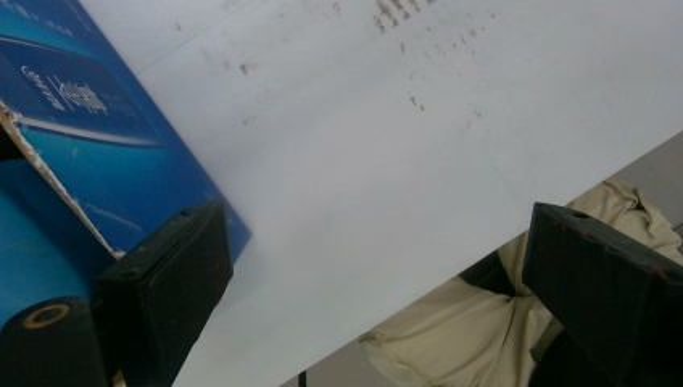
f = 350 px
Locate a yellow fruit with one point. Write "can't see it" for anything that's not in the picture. can't see it
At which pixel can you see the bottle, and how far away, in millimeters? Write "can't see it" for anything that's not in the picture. can't see it
Which is further into the scene, point (134, 133) or the box seen at (89, 152)? Tell me briefly. Write "can't see it" for anything that's not in the picture. point (134, 133)
